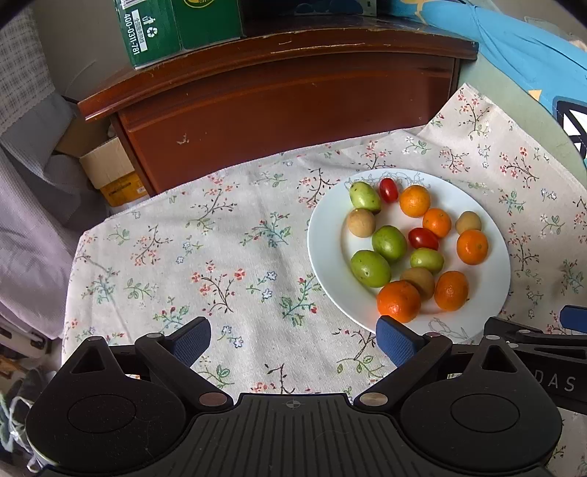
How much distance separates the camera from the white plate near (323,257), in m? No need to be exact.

0.23 meters.

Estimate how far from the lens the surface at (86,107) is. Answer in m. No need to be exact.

0.19 meters.

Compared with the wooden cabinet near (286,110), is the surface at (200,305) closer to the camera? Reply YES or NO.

YES.

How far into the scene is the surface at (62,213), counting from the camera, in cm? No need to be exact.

35 centimeters.

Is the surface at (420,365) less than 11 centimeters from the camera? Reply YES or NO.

YES.

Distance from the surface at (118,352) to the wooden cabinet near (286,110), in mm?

288 millimeters.

